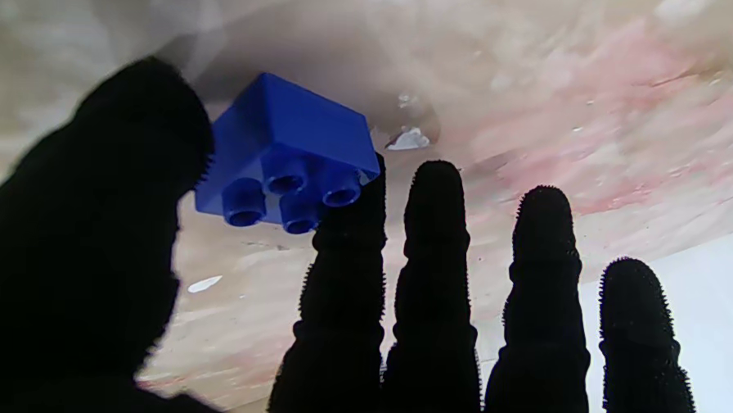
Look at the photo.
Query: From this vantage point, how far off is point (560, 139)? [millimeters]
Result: Estimated at 182 millimeters.
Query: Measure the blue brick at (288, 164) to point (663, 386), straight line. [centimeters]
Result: 11.2 centimeters or so.
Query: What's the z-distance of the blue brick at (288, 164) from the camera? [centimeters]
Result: Roughly 10.7 centimeters.
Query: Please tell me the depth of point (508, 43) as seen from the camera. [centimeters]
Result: Depth: 11.9 centimeters.
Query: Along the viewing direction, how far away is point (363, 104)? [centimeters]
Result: It's 12.9 centimeters away.
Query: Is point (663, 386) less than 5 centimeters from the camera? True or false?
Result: False.
